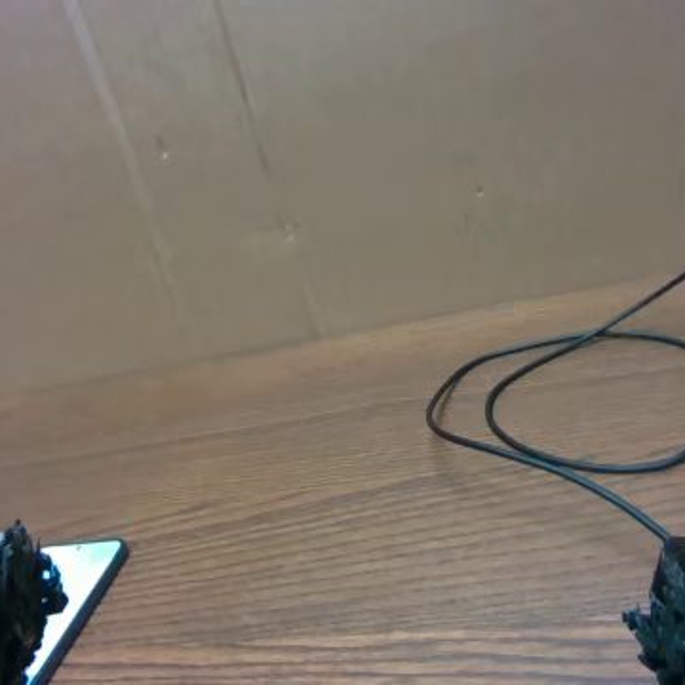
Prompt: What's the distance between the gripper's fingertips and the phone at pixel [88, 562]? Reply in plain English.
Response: The phone at pixel [88, 562] is located 0.375 metres from the end effector's fingertips.

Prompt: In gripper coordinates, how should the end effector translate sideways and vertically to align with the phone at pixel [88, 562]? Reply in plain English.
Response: In the gripper frame, pointing the fingers straight at the phone at pixel [88, 562] calls for a shift of 0.178 metres left and 0.231 metres down.

